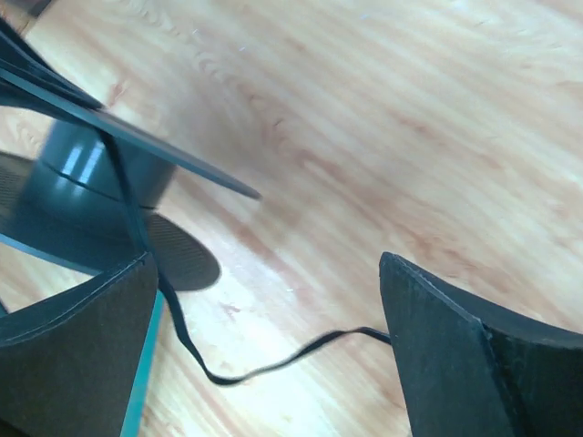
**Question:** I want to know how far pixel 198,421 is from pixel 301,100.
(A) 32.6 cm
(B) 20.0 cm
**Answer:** A

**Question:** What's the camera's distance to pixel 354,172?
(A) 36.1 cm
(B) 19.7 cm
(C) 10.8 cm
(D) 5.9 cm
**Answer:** A

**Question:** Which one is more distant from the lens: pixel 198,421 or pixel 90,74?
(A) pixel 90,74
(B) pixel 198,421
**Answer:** A

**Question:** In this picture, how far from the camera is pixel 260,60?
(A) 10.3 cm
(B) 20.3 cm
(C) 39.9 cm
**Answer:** C

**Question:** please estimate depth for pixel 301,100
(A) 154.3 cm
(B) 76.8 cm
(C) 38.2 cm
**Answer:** C

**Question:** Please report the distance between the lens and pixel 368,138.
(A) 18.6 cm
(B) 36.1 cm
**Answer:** B

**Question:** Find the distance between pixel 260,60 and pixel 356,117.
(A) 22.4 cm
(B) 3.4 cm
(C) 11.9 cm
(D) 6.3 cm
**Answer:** C

